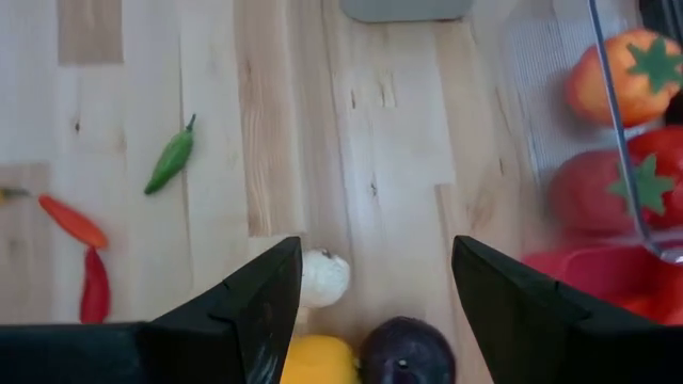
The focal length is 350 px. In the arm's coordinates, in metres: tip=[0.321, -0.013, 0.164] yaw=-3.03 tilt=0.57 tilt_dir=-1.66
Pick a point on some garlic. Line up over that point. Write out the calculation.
Garlic: at (321, 276)
Where the gripper would land: (334, 258)
Error right in the image ~ -0.008 m
Error up in the image ~ -0.012 m
Image right, in the arm's axes = (cos(yaw), sin(yaw)) = (cos(-3.03), sin(-3.03)) = (-0.994, -0.111)
Image up, in the arm's axes = (-sin(yaw), cos(yaw)) = (0.111, -0.994)
Move = error right * image right + error up * image up = -0.008 * (-0.994, -0.111) + (-0.012) * (0.111, -0.994) = (0.007, 0.013) m
Target = tip + move = (0.321, -0.013) + (0.007, 0.013) = (0.328, 0.000) m
Length of the move = sqrt(0.007**2 + 0.013**2) = 0.015 m
Lined up already (within 0.02 m)? 0.015 < 0.02, so yes
